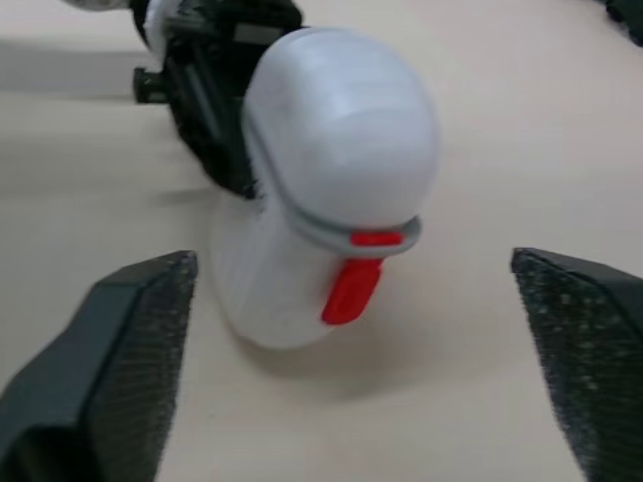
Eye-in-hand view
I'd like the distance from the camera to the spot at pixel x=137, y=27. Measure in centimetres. 26.2
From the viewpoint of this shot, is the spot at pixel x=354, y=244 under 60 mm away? no
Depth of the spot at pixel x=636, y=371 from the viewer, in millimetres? 67
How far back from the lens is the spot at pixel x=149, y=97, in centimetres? 22.8
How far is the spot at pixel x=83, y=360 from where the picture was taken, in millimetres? 62
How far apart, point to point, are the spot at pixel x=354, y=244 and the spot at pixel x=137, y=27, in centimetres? 18.9
